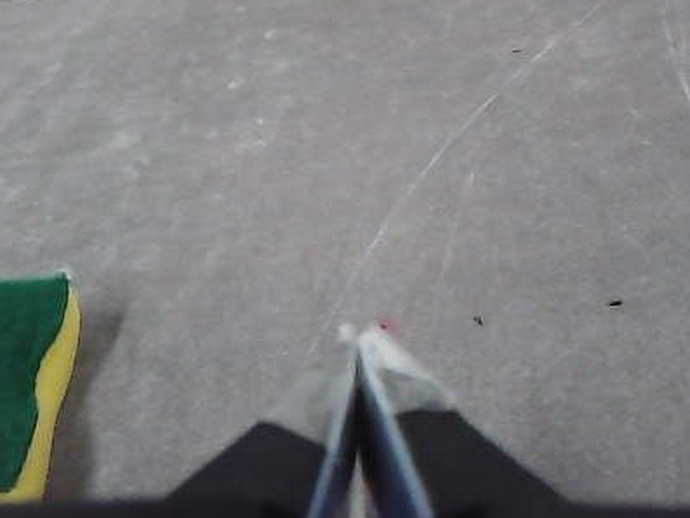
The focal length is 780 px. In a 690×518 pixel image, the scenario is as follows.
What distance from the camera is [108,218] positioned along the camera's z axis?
40.4cm

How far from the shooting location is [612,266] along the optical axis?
0.316 meters

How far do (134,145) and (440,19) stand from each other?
234 millimetres

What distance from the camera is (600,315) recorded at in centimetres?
29.7

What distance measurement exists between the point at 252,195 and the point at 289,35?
0.695 feet

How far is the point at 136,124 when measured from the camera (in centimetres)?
48.8

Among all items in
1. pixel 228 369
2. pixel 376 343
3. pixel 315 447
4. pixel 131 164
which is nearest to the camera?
pixel 315 447

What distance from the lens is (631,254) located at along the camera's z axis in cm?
32.0

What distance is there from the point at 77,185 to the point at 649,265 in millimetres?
300

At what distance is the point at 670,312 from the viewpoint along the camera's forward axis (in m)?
0.292

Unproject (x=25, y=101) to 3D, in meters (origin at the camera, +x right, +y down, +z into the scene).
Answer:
(-0.221, -0.109, 0.542)

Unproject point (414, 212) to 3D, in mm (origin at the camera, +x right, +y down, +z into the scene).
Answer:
(33, -22, 367)

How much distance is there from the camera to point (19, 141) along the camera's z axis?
0.492 metres

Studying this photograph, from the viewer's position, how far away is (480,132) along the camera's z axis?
41.4 cm

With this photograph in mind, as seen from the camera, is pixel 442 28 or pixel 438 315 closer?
pixel 438 315

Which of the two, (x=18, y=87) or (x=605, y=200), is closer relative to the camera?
(x=605, y=200)

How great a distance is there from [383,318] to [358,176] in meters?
0.108

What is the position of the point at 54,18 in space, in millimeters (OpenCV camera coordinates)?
(-256, -212, 683)

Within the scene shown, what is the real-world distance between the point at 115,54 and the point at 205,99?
133 mm

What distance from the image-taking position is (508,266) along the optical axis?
1.071ft

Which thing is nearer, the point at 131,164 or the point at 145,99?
the point at 131,164

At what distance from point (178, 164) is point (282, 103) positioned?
8.1 cm

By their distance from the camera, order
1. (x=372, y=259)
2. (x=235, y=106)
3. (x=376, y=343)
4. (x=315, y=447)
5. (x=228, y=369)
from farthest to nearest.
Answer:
1. (x=235, y=106)
2. (x=372, y=259)
3. (x=228, y=369)
4. (x=376, y=343)
5. (x=315, y=447)
